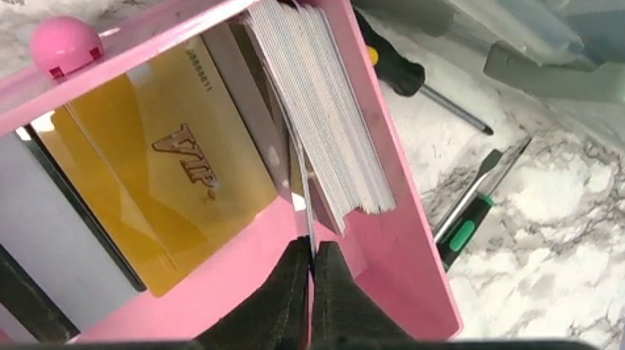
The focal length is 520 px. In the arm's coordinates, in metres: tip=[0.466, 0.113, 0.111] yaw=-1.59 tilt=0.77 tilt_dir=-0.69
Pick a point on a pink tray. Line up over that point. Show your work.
Pink tray: pixel (389, 247)
Going straight down, the gripper lands at: (236, 193)
Offset right in the image ≈ 0.065 m
Offset up in the image ≈ -0.033 m
Image right, in the arm's axes = (cos(yaw), sin(yaw)) = (cos(-1.59), sin(-1.59)) = (-0.019, -1.000)
Image up, in the arm's axes = (-sin(yaw), cos(yaw)) = (1.000, -0.019)
Move = offset right · image right + offset up · image up = 0.065 · (-0.019, -1.000) + (-0.033) · (1.000, -0.019) = (-0.034, -0.064) m
New position = tip + move = (0.466, 0.113) + (-0.034, -0.064) = (0.432, 0.049) m
Length of the move = √((-0.034)² + (-0.064)²) = 0.072 m
Lined up to begin with (within 0.02 m)? 0.072 ≥ 0.02, so no
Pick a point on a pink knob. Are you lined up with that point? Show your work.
Pink knob: pixel (64, 43)
Going straight down, the gripper lands at: (236, 193)
Offset right in the image ≈ -0.055 m
Offset up in the image ≈ 0.060 m
Image right, in the arm's axes = (cos(yaw), sin(yaw)) = (cos(-1.59), sin(-1.59)) = (-0.019, -1.000)
Image up, in the arm's axes = (-sin(yaw), cos(yaw)) = (1.000, -0.019)
Move = offset right · image right + offset up · image up = -0.055 · (-0.019, -1.000) + 0.060 · (1.000, -0.019) = (0.061, 0.054) m
New position = tip + move = (0.466, 0.113) + (0.061, 0.054) = (0.527, 0.167) m
Length of the move = √(0.061² + 0.054²) = 0.081 m
Lined up (within 0.02 m)? 0.081 ≥ 0.02, so no
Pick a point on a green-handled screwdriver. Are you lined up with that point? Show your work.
Green-handled screwdriver: pixel (458, 227)
Going straight down, the gripper lands at: (236, 193)
Offset right in the image ≈ 0.142 m
Offset up in the image ≈ -0.052 m
Image right, in the arm's axes = (cos(yaw), sin(yaw)) = (cos(-1.59), sin(-1.59)) = (-0.019, -1.000)
Image up, in the arm's axes = (-sin(yaw), cos(yaw)) = (1.000, -0.019)
Move = offset right · image right + offset up · image up = 0.142 · (-0.019, -1.000) + (-0.052) · (1.000, -0.019) = (-0.055, -0.141) m
New position = tip + move = (0.466, 0.113) + (-0.055, -0.141) = (0.411, -0.028) m
Length of the move = √((-0.055)² + (-0.141)²) = 0.151 m
Lined up (within 0.02 m)? 0.151 ≥ 0.02, so no
